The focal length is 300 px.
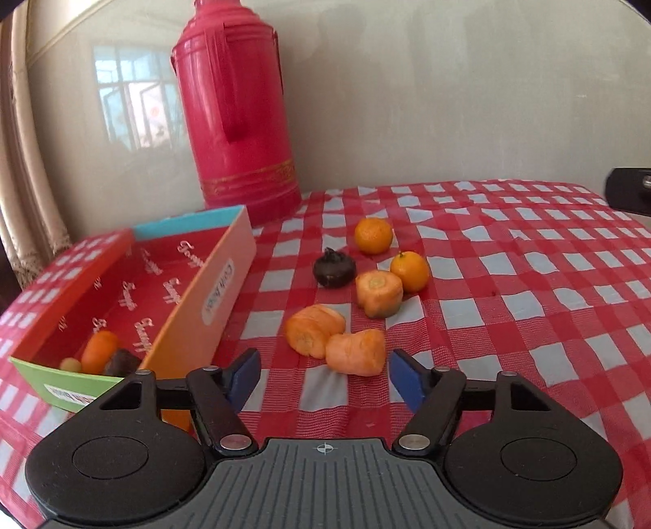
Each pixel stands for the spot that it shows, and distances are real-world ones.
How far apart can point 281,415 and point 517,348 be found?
0.544 feet

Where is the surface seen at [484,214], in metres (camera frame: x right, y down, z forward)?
(0.214, -0.090, 0.363)

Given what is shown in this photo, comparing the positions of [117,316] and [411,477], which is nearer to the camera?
[411,477]

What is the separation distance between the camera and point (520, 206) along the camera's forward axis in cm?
38.1

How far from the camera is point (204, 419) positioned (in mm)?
68

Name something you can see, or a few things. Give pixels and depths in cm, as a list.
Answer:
- dark round fruit (335, 269): 26.6 cm
- tall red thermos (238, 110): 32.6 cm
- shallow red box (222, 293): 24.3 cm

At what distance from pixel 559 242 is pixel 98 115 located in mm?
852

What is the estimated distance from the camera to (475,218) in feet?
1.138

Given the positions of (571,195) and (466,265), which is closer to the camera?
(466,265)

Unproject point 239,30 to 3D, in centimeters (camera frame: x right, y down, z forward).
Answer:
(-10.7, -31.3, 27.2)

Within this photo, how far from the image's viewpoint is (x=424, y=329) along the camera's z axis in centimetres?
20.4

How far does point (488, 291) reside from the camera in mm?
238

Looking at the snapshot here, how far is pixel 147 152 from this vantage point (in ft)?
1.640

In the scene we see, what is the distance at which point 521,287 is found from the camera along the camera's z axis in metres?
0.233

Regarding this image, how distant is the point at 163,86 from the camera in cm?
43.0

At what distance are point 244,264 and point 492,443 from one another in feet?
0.916

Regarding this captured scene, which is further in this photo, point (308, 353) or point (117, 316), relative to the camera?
point (117, 316)

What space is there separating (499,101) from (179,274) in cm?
60.1
